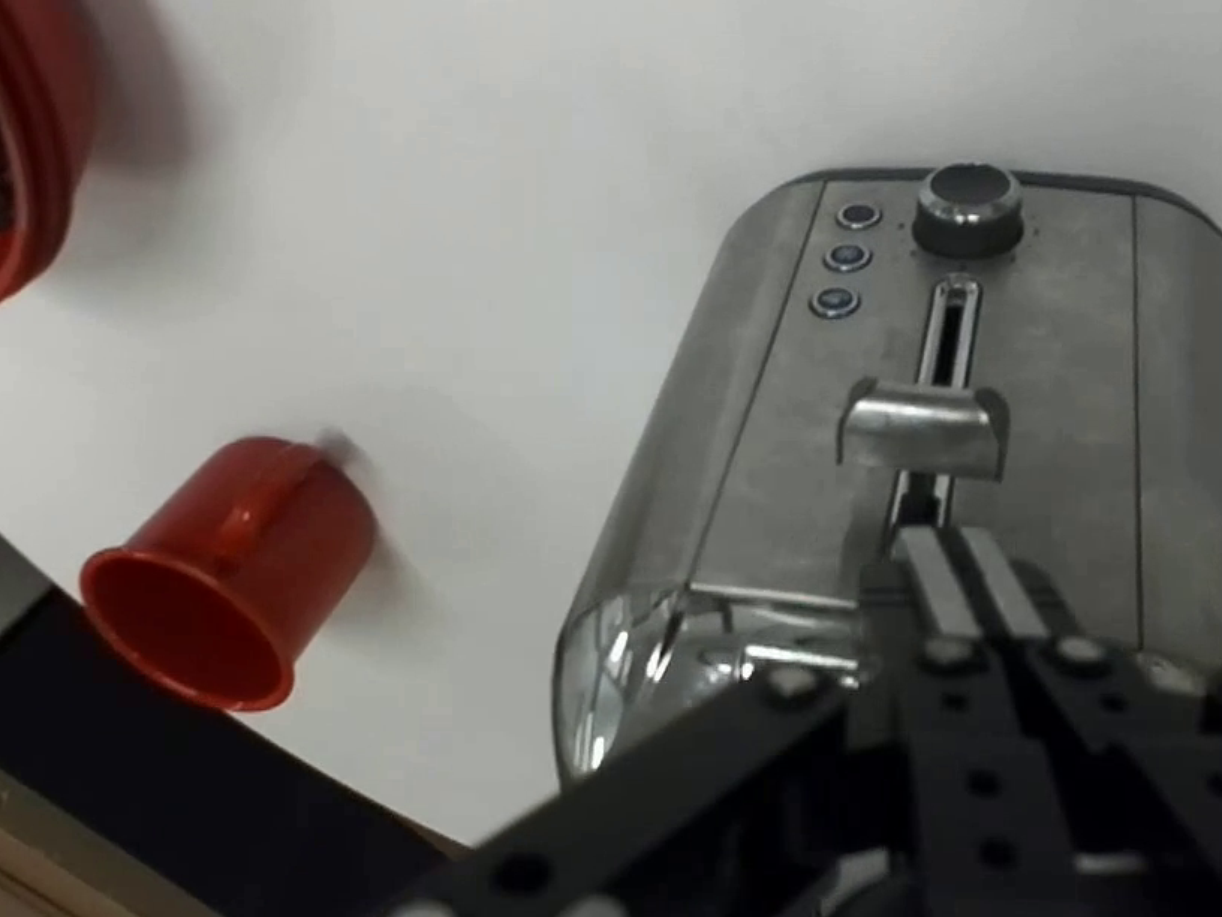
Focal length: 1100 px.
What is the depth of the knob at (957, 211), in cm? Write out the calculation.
Physical size ≈ 2.6 cm
Edges: (917, 211), (1022, 211)
Apparent size = 1022 - 917 = 105 px
Depth = focal length · physical size / apparent size = 1100 · 2.6 / 105 = 27.2 cm
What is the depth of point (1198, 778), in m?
0.10
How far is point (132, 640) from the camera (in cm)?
47.1
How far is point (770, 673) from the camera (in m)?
0.12
